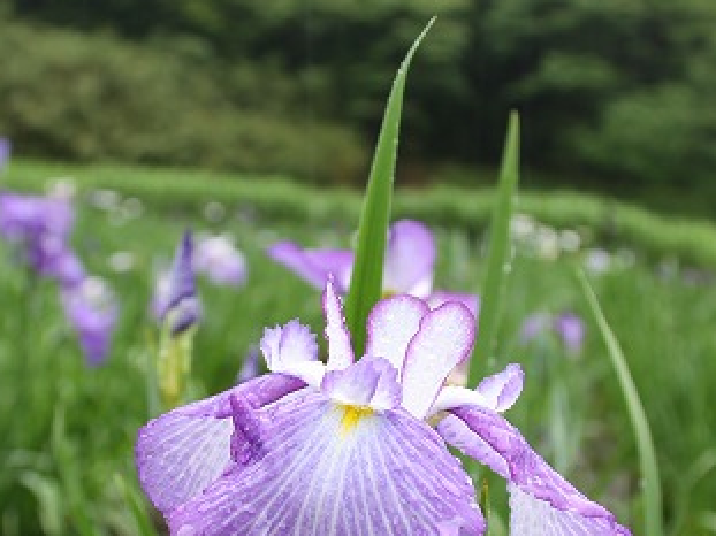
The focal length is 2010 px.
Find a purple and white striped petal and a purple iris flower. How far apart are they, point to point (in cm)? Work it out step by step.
Purple and white striped petal: pixel (330, 521), depth ~ 54.3 cm
Purple iris flower: pixel (367, 481), depth ~ 55.2 cm
Offset in the image plane ~ 1.5 cm
Depth offset = 55.2 - 54.3 = 0.9 cm
Straight-line distance = sqrt(offset in the image plane**2 + depth offset**2) = sqrt(1.5**2 + 0.9**2) = 1.7 cm
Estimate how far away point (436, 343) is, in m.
0.609
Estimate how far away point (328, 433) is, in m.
0.568
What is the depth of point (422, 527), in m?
0.543
